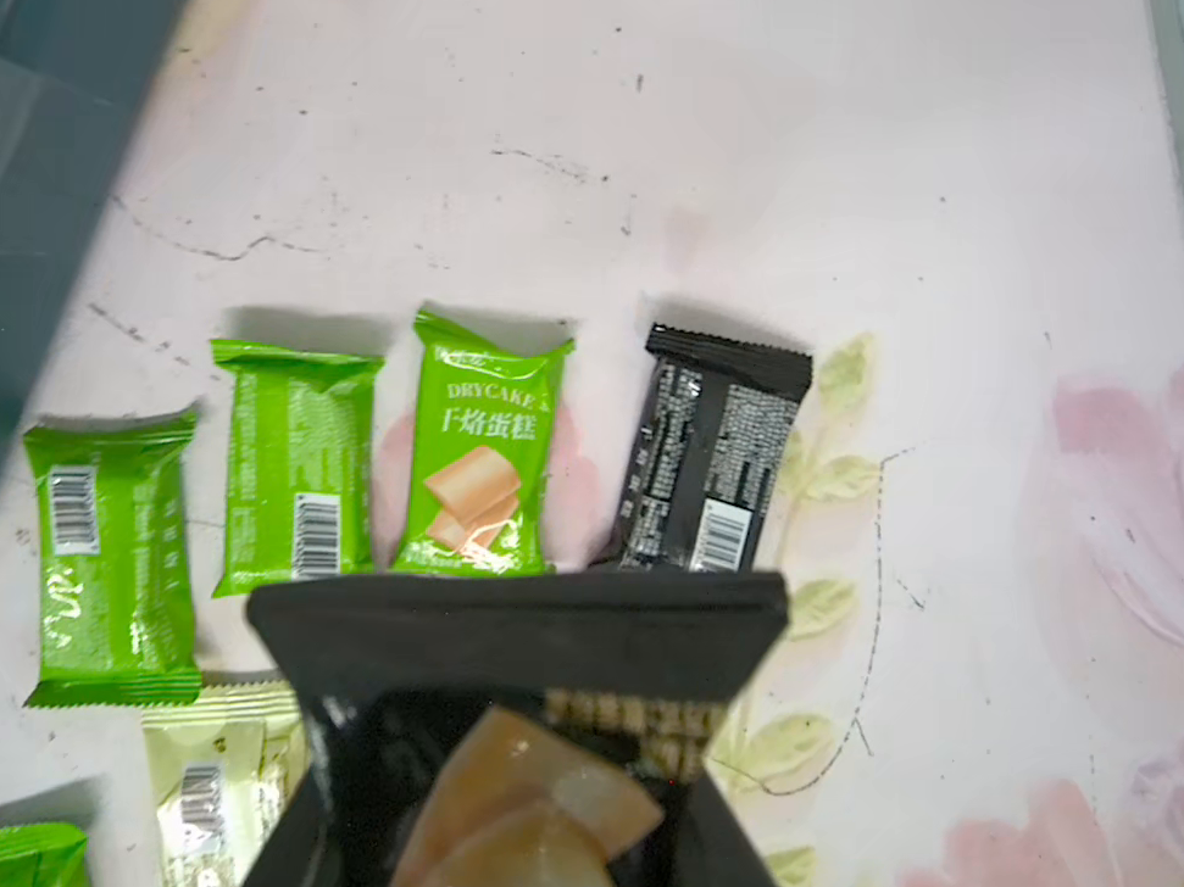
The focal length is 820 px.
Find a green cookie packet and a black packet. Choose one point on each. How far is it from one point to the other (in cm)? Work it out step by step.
Green cookie packet: at (117, 596), depth ≈ 25.0 cm
Black packet: at (727, 388), depth ≈ 25.2 cm
Difference in the image plane ≈ 19.6 cm
Depth difference = 25.2 − 25.0 = 0.2 cm
Distance = √(difference in the image plane² + depth difference²) = √(19.6² + 0.2²) = 19.6 cm
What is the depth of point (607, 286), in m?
0.266
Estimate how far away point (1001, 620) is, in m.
0.265
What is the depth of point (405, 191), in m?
0.265
